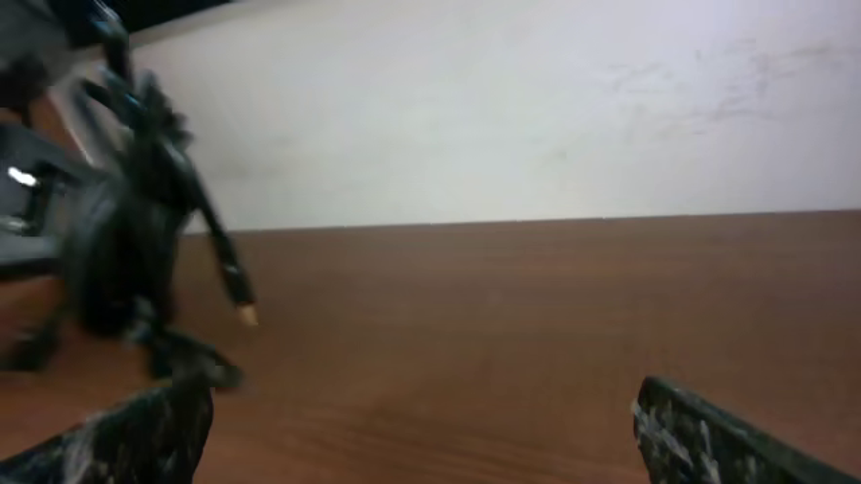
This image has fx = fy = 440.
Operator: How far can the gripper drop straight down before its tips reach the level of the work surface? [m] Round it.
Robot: 0.24
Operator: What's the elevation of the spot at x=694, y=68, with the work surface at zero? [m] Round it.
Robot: 0.19
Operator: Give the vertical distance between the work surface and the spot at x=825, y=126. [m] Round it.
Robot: 0.11
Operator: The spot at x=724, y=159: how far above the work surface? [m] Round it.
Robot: 0.08
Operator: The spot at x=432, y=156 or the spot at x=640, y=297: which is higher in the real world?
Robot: spot at x=432, y=156
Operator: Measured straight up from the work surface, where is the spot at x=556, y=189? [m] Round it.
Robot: 0.05
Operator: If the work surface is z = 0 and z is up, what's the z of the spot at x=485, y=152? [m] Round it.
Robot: 0.11
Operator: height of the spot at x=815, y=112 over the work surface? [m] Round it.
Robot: 0.12
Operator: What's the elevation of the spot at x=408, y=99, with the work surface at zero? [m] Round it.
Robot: 0.20
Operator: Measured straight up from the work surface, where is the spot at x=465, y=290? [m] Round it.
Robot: 0.00
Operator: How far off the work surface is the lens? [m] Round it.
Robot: 0.31
